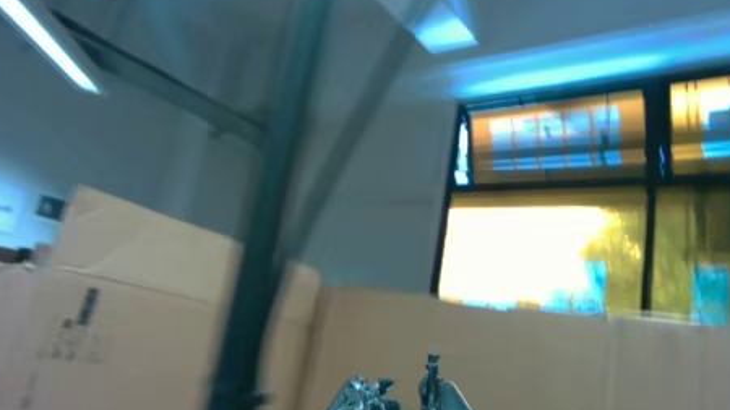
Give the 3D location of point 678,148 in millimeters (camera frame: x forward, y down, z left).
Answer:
(2598, -296, -1634)

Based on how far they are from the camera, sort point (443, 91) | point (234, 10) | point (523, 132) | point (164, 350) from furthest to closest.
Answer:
1. point (234, 10)
2. point (443, 91)
3. point (523, 132)
4. point (164, 350)

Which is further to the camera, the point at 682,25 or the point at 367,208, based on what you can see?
the point at 367,208

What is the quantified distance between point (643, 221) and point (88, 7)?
11.248 ft

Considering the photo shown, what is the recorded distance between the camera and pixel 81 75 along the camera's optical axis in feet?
10.764

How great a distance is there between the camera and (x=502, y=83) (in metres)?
3.201

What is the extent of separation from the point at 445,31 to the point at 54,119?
2773 millimetres

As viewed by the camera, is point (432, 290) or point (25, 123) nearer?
point (432, 290)

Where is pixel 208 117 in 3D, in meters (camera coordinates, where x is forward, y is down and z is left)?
(4.129, -0.664, 1.176)

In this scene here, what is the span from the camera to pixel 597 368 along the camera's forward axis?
84.5 cm

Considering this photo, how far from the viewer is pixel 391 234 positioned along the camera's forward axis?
3.423 metres

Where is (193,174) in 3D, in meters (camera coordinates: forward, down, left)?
(4.479, -0.251, 1.395)

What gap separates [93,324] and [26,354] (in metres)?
0.105

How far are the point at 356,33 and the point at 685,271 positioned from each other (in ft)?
9.105

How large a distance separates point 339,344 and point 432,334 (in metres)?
0.270

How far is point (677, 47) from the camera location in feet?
8.183

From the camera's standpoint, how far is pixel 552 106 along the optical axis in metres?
3.137

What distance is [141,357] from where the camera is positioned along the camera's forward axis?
3.384ft

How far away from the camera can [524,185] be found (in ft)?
10.218

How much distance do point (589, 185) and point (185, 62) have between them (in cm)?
312.3

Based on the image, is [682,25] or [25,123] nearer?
[682,25]

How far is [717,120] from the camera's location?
8.225ft

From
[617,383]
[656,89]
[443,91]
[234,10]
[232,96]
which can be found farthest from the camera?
[232,96]
